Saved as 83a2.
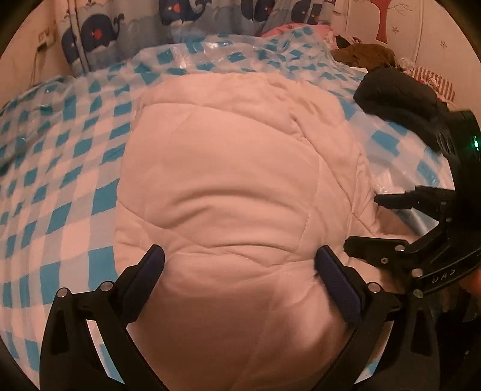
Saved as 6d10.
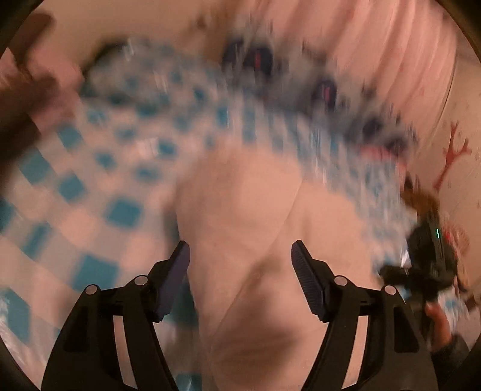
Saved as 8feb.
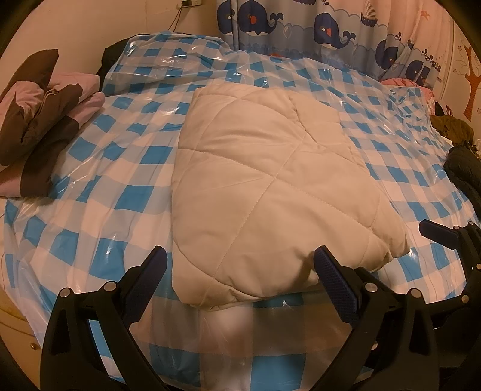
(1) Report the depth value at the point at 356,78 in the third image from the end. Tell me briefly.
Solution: Looks like 60.9 cm.
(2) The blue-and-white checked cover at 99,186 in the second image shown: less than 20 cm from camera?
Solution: nope
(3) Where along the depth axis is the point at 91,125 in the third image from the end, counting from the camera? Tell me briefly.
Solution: Close to 38.2 cm.
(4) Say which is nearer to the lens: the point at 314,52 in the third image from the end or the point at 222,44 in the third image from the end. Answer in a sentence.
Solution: The closer one is the point at 222,44 in the third image from the end.
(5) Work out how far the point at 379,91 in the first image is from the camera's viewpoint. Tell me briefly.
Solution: Approximately 33.7 cm.
